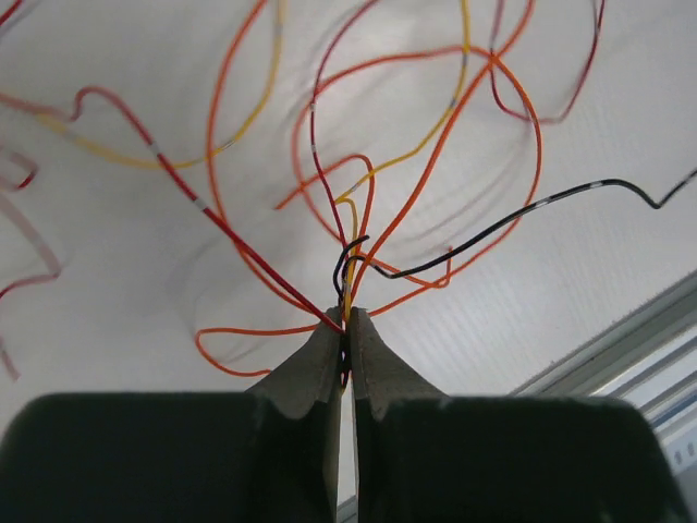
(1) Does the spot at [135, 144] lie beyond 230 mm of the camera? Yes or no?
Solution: no
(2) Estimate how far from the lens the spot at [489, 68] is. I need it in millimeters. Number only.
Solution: 171
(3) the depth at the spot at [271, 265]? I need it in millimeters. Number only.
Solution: 187
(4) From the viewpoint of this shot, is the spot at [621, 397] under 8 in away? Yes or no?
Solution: no
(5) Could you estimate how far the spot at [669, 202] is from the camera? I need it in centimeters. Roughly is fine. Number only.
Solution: 22
